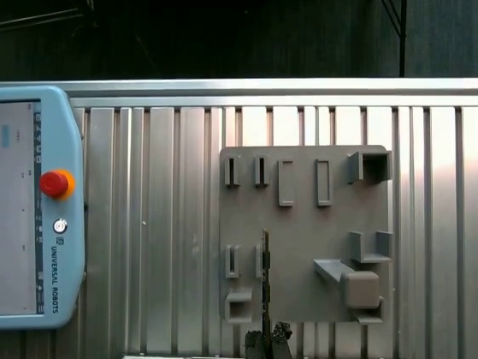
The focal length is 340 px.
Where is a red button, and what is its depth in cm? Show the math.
Position in the image: (53, 182)
Edges: (54, 171), (54, 197)
Size in the image = 197 - 171 = 26 px
Physical size ~ 2.9 cm
Depth = focal length * physical size / size in the image = 340 * 2.9 / 26 = 37.9 cm
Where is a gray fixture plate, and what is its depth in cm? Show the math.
Position in the image: (309, 227)
Edges: (304, 147), (306, 321)
Size in the image = sqrt((306 - 304)**2 + (321 - 147)**2) = 174 px
Physical size ~ 21.4 cm
Depth = focal length * physical size / size in the image = 340 * 21.4 / 174 = 41.8 cm
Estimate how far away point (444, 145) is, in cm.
42.3
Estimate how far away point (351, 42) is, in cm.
125.7
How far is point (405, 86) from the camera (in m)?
0.42
